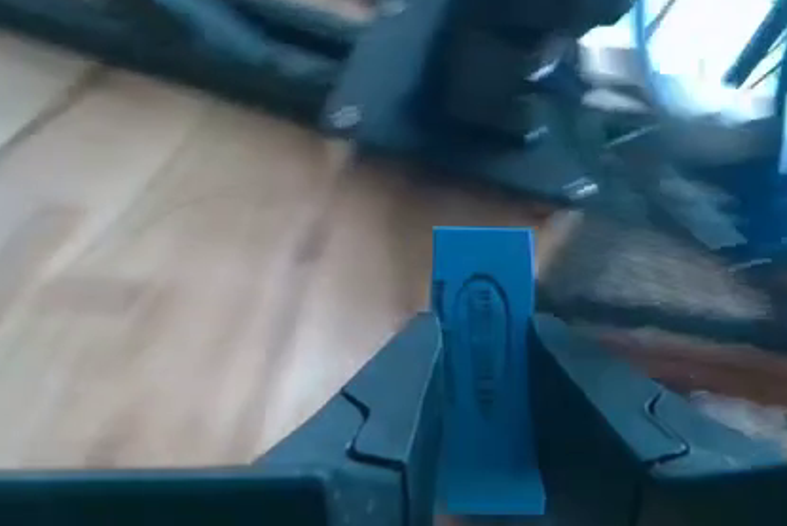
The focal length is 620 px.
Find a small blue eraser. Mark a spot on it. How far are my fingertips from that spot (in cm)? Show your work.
Where the fingertips would meet: at (487, 338), depth ≈ 10.9 cm
Small blue eraser: at (482, 283), depth ≈ 10.0 cm
Ahead = object depth − fingertip depth = 10.0 − 10.9 = -0.9 cm
Right of the fingertips ≈ -0.2 cm
Down from the fingertips ≈ -1.0 cm
Distance = √(ahead² + right² + down²) = √((-0.9)² + (-0.2)² + (-1.0)²) = 1.4 cm
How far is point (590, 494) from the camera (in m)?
0.073
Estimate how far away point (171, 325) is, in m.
0.208
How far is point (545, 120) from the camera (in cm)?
30.0
